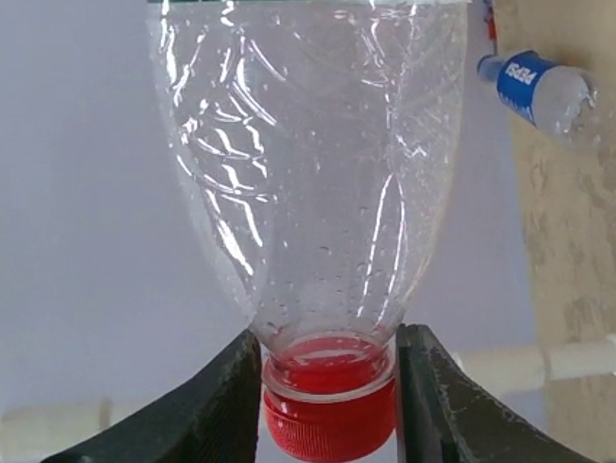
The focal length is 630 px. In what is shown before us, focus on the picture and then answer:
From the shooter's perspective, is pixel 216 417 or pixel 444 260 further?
pixel 444 260

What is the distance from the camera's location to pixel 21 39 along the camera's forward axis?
0.67 m

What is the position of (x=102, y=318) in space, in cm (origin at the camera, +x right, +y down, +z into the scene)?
(-20.8, 8.9, 66.1)

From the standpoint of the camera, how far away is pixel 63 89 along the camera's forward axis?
66.8cm

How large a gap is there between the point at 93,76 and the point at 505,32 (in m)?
0.45

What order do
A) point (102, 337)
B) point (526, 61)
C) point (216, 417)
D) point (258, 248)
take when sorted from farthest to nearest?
1. point (102, 337)
2. point (526, 61)
3. point (258, 248)
4. point (216, 417)

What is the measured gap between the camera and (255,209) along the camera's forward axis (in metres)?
0.12

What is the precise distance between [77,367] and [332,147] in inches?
24.18

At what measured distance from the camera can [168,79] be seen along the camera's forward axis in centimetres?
11.7

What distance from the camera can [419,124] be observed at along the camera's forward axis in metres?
0.11

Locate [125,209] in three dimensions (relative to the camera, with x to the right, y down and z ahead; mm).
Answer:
(-186, -22, 668)

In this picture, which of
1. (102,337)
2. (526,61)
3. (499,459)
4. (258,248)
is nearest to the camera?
(499,459)

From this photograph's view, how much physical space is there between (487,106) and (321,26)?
66.1 centimetres

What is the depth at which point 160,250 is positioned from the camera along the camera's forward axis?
0.67 m

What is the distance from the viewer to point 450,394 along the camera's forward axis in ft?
0.32

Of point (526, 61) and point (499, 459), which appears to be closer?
point (499, 459)

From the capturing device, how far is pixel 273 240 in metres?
0.12

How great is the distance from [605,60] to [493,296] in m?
0.30

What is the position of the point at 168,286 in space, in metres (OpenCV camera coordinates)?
(-0.142, 0.057, 0.668)

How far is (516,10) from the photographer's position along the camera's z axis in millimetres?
653

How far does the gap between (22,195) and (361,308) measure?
617 mm

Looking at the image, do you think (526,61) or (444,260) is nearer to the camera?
(526,61)

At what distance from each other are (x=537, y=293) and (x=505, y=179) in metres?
0.14
